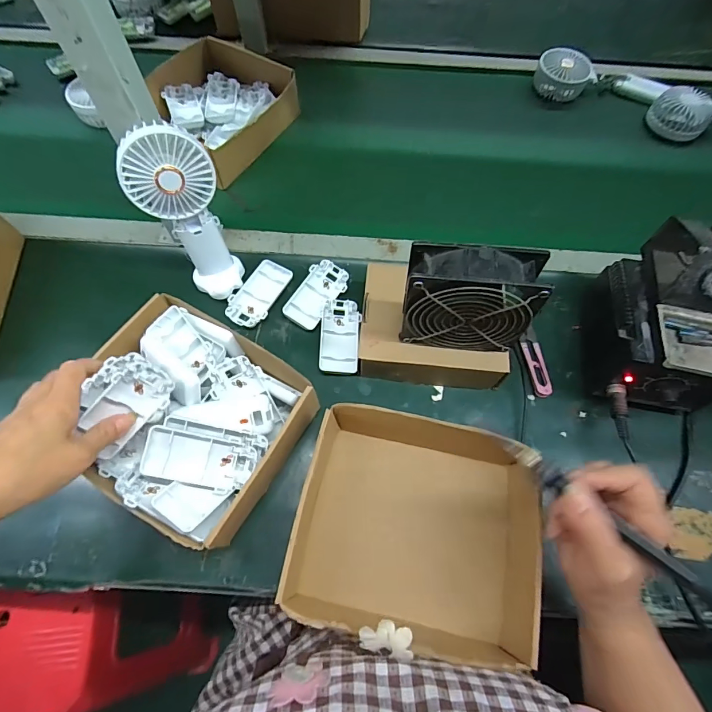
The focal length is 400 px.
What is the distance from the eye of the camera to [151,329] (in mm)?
434

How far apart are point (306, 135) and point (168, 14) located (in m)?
0.34

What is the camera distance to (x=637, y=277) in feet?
1.47

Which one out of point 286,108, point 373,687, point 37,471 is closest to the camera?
point 373,687

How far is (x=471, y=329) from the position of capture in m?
0.40

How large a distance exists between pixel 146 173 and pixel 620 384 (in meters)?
0.53

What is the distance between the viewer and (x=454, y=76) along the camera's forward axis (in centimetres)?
73.0

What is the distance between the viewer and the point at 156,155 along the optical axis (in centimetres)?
38.7

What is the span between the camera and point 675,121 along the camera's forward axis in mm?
663

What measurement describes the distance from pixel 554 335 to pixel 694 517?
239mm

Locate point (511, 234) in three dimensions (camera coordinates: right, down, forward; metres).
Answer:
(0.267, -0.208, 0.688)

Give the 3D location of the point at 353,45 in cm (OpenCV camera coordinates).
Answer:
(-0.3, -58.2, 76.1)

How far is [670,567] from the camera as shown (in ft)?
0.86

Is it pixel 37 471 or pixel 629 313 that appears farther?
pixel 629 313

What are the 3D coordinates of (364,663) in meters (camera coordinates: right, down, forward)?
(0.006, 0.212, 0.277)

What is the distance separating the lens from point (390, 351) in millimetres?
437

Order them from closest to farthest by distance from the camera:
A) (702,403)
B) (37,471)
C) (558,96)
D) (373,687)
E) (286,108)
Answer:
(373,687)
(37,471)
(702,403)
(286,108)
(558,96)

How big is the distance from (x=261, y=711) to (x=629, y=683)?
0.26 meters

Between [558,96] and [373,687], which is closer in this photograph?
[373,687]

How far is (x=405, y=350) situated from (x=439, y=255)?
116 millimetres

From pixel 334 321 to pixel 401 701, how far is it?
36.6 centimetres

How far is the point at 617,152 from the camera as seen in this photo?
0.69 m

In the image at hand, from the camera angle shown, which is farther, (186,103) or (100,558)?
(186,103)
